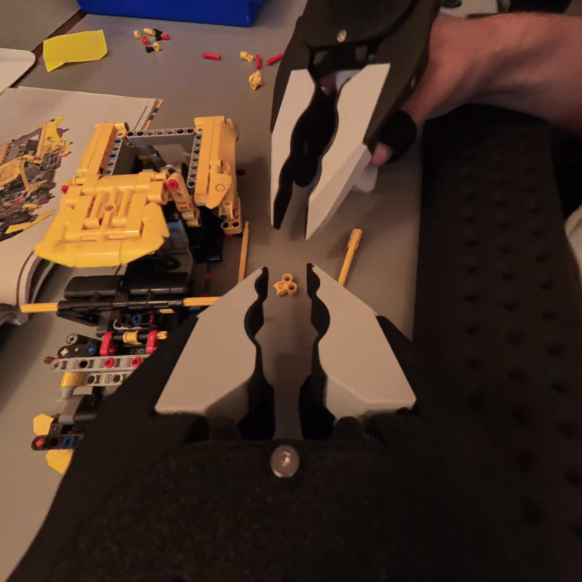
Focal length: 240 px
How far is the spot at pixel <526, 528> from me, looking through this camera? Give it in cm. roughly 11.4 centimeters
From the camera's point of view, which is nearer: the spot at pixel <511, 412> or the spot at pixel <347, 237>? the spot at pixel <511, 412>
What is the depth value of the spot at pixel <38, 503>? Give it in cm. roughly 14.1 centimeters
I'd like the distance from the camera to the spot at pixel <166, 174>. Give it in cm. roughly 14.8 centimeters
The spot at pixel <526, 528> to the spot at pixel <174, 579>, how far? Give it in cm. roughly 16.4 centimeters
